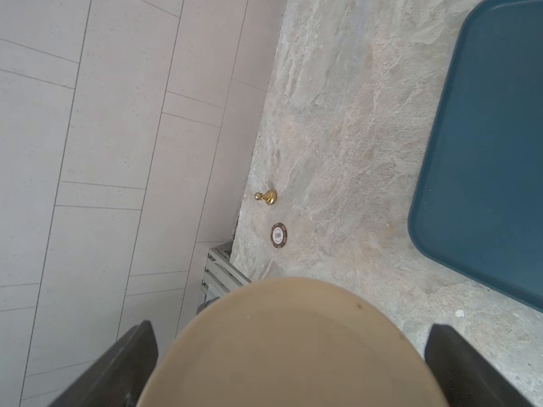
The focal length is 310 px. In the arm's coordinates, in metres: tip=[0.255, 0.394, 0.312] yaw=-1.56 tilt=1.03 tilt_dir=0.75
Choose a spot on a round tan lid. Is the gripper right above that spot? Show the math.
Round tan lid: pixel (298, 334)
Where the gripper would land: (291, 339)
Gap right in the picture: about 0.010 m
Gap up in the picture: about 0.004 m
Picture right, in the arm's axes = (cos(yaw), sin(yaw)) = (cos(-1.56), sin(-1.56)) = (0.011, -1.000)
Picture up, in the arm's axes = (-sin(yaw), cos(yaw)) = (1.000, 0.011)
Move = gap right * picture right + gap up * picture up = 0.010 * (0.011, -1.000) + 0.004 * (1.000, 0.011) = (0.004, -0.010) m
Target = tip + move = (0.255, 0.394) + (0.004, -0.010) = (0.259, 0.384) m
Length of the move = sqrt(0.004^2 + (-0.010)^2) = 0.011 m
Lined up (within 0.02 m)? 0.011 < 0.02, so yes
